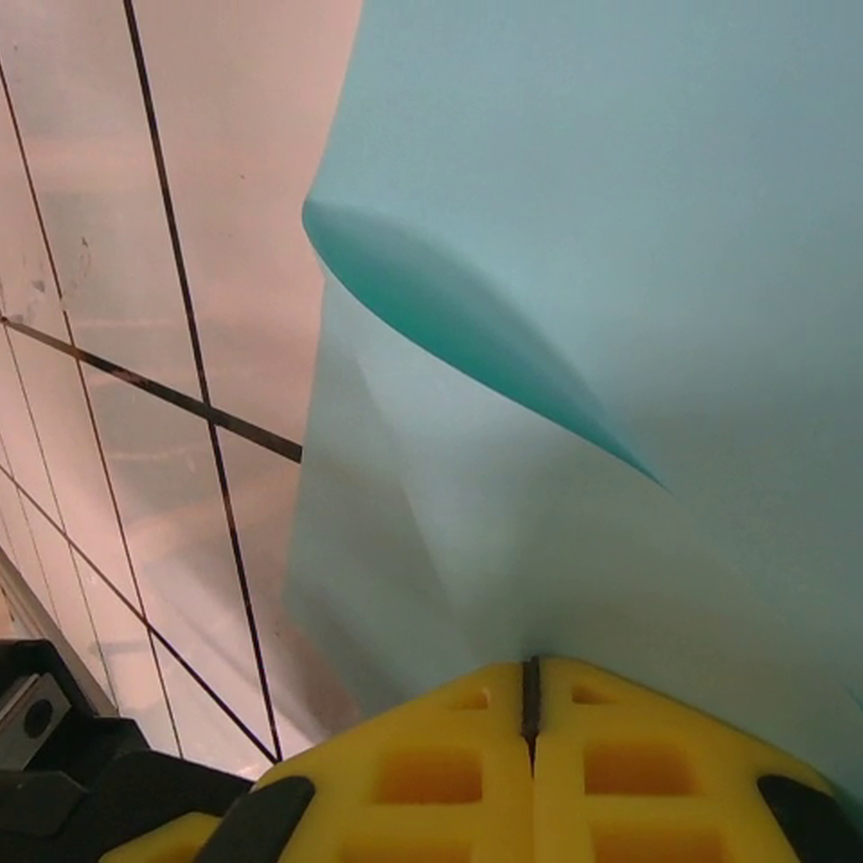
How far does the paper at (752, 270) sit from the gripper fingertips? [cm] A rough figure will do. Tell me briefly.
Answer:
From the end effector fingertips to the paper at (752, 270) it is 6 centimeters.
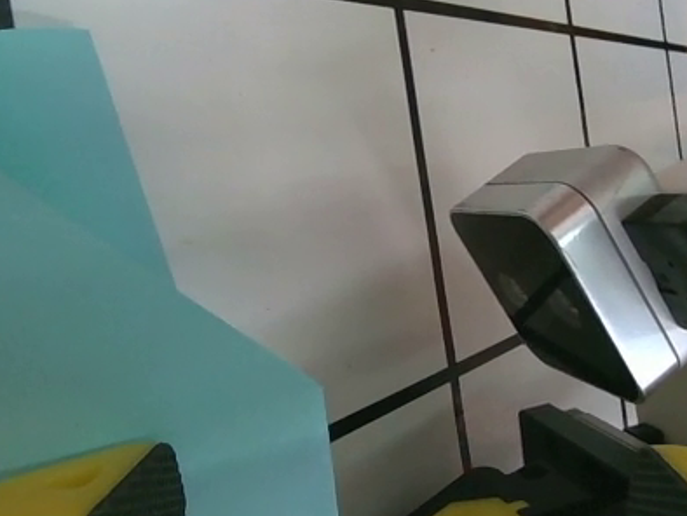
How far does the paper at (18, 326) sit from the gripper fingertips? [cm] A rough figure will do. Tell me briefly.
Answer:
From the end effector fingertips to the paper at (18, 326) it is 6 centimeters.
